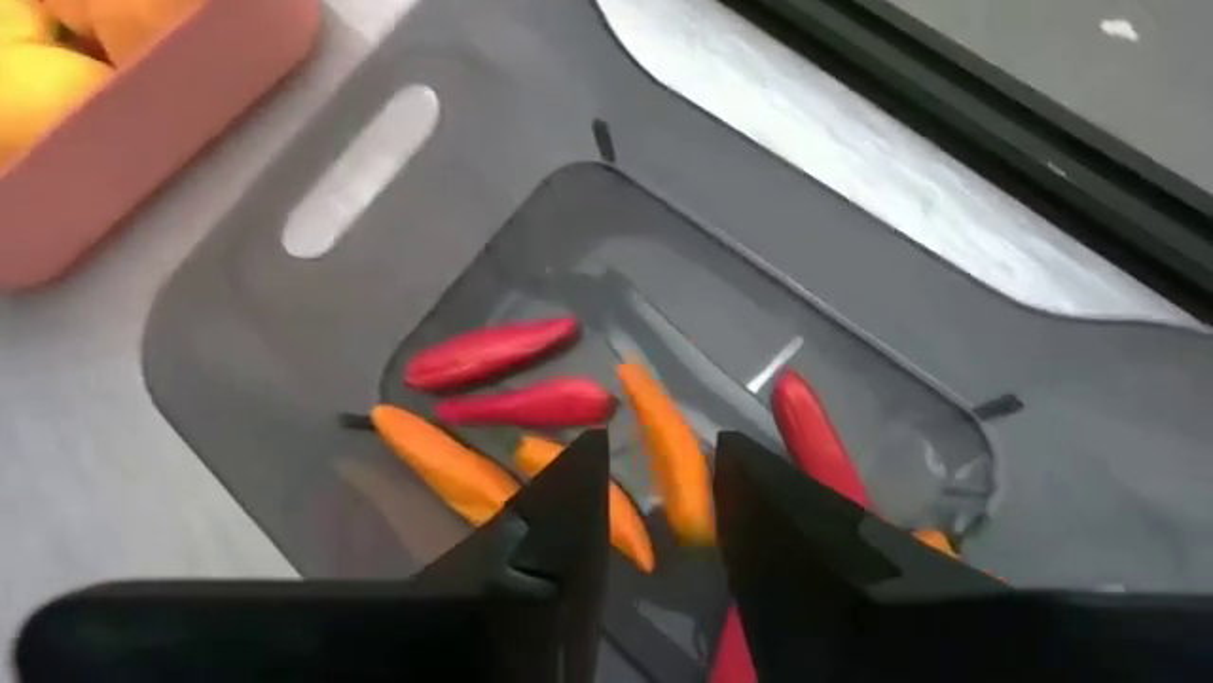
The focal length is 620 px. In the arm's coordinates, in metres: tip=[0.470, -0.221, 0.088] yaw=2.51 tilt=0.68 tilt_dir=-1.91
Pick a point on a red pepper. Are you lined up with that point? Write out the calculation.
Red pepper: at (486, 351)
Where the gripper would land if it went straight down: (703, 481)
Offset right in the image: about -0.067 m
Offset up in the image: about 0.040 m
Image right, in the arm's axes = (cos(yaw), sin(yaw)) = (cos(2.51), sin(2.51)) = (-0.807, 0.590)
Image up, in the arm's axes = (-sin(yaw), cos(yaw)) = (-0.590, -0.807)
Move = offset right * image right + offset up * image up = -0.067 * (-0.807, 0.590) + 0.040 * (-0.590, -0.807) = (0.030, -0.072) m
Target = tip + move = (0.470, -0.221) + (0.030, -0.072) = (0.500, -0.293) m
Length of the move = sqrt(0.030^2 + (-0.072)^2) = 0.078 m
Lined up (within 0.02 m)? 0.078 >= 0.02, so no
